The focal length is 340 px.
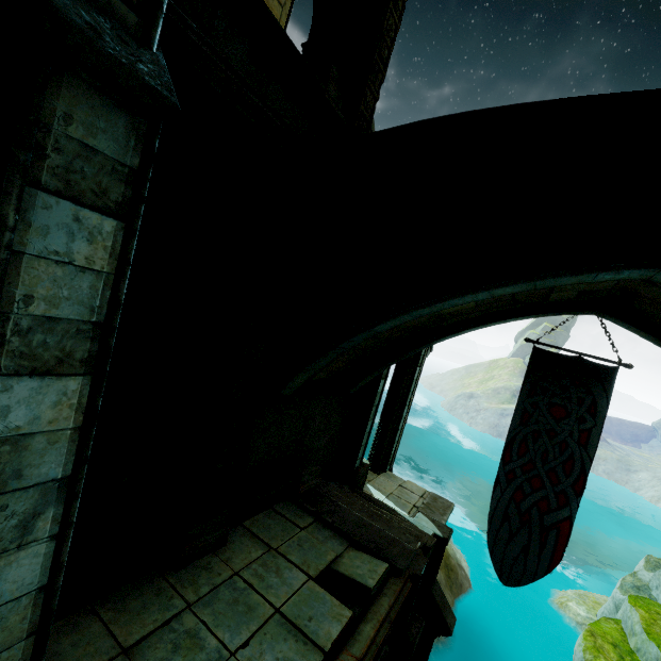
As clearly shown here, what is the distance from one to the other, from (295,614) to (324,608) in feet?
1.48

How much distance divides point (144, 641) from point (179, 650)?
40cm

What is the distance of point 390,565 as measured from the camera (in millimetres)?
5983

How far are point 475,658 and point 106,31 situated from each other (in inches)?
721

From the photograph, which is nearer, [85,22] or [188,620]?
[85,22]

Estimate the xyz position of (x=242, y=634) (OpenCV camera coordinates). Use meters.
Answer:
(-1.06, 3.67, 4.13)

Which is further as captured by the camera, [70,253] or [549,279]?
[549,279]

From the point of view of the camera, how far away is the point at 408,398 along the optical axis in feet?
41.3

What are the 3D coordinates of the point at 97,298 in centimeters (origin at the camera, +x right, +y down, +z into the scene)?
(-164, -22, 243)

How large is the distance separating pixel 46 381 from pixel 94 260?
86 cm

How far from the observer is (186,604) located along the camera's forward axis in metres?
4.32

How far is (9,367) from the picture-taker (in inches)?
82.4

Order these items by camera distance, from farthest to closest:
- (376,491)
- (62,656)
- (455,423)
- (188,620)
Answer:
(455,423) > (376,491) > (188,620) > (62,656)

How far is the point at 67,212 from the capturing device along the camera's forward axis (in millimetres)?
2191

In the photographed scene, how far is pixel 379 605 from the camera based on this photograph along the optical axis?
5.14 meters

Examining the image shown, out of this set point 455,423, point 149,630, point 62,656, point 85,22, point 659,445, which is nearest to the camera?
point 85,22

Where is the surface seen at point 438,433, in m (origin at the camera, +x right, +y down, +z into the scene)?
(16.15, 15.45, 50.66)

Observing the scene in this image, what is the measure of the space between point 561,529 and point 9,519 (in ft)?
28.4

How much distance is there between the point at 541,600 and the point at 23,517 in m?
21.9

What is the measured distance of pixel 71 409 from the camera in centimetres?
243

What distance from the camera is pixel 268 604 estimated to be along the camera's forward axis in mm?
4647

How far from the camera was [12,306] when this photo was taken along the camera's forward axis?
205 centimetres

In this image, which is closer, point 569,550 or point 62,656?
point 62,656
